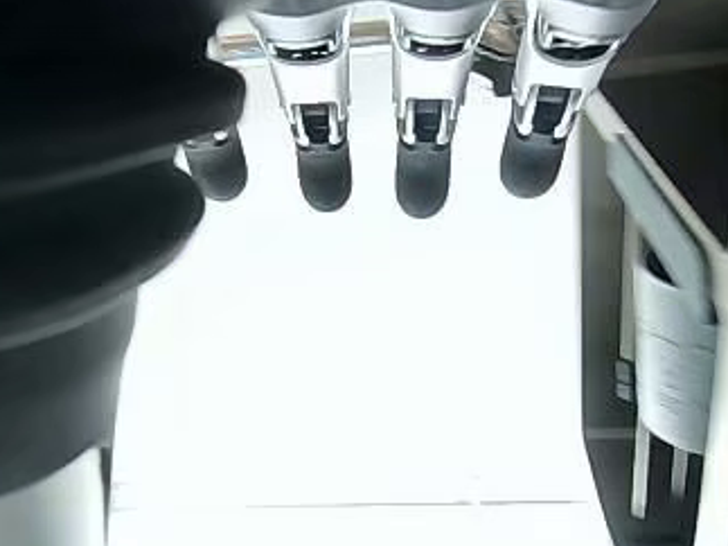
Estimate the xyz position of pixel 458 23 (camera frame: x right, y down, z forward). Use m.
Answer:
(0.016, -0.043, 0.123)

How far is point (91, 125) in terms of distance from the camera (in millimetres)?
55

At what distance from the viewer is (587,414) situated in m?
0.772

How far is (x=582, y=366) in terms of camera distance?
2.484 feet

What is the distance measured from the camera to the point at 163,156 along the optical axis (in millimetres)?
64

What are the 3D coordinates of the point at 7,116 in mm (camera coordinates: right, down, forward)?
(-26, -11, 51)

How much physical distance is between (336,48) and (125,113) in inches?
3.70

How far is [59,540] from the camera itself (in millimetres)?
65

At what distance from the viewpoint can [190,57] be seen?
0.207ft

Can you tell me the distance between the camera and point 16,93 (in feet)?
0.169

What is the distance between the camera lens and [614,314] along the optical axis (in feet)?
2.364

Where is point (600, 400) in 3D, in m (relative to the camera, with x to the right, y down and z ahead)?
(0.257, 0.139, 0.768)

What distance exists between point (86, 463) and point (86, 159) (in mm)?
29

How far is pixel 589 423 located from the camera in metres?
0.776
